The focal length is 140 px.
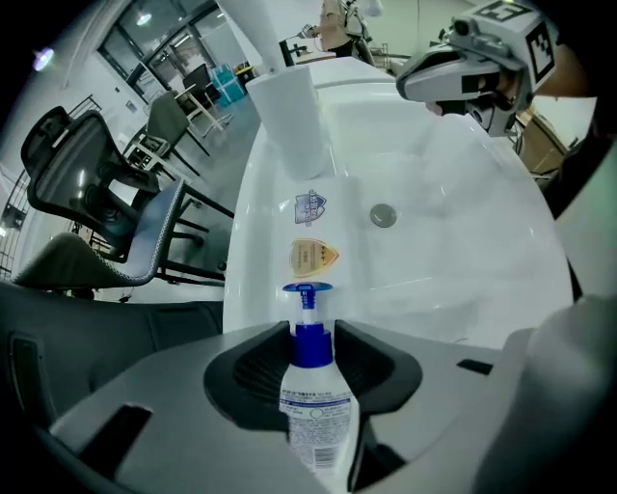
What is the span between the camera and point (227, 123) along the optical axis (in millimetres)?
1601

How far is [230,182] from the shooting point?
1.03m

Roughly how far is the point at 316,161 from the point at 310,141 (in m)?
0.03

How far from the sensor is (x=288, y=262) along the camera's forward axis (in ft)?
0.45

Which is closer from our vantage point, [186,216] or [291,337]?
[291,337]

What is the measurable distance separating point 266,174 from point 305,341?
6.96 inches

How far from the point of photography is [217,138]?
1469mm

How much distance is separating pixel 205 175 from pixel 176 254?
0.83 metres

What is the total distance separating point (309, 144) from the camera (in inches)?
5.05

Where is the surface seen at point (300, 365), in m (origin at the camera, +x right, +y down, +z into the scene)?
(-0.007, 0.080, 0.084)

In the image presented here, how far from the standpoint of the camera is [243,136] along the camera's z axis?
4.205 feet

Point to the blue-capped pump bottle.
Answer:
(317, 415)

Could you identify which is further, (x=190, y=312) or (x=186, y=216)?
(x=186, y=216)

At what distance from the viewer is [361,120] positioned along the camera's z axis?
7.90 inches

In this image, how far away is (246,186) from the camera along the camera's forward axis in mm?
150

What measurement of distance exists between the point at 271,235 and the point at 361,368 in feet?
0.44

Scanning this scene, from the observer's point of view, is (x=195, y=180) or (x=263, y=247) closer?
(x=263, y=247)

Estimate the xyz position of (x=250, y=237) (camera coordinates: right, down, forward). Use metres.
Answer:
(-0.057, -0.011, 0.132)
